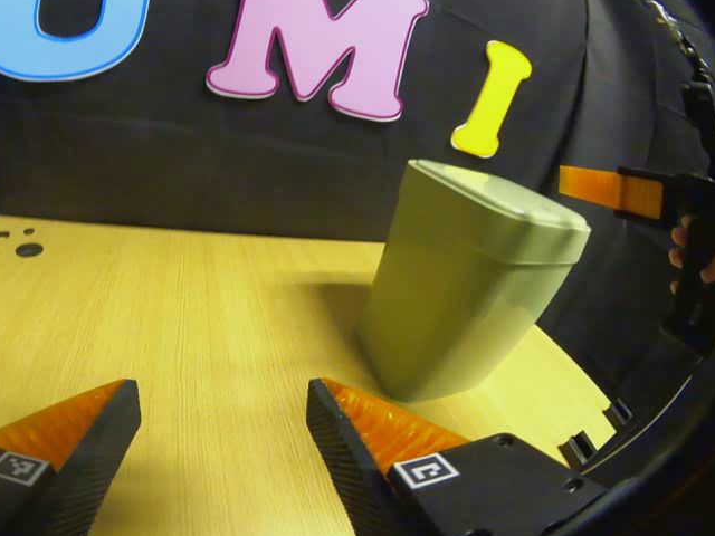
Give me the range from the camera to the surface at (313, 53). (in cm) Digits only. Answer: 49.0
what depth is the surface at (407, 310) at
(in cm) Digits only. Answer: 43.0
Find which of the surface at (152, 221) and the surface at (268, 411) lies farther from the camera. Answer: surface at (152, 221)
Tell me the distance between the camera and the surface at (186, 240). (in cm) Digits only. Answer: 63.5
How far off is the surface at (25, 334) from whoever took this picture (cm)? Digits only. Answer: 29.7
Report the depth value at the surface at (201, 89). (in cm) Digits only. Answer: 45.9
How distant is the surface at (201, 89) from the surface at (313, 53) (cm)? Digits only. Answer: 20.1
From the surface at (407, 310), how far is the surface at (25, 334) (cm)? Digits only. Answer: 48.1
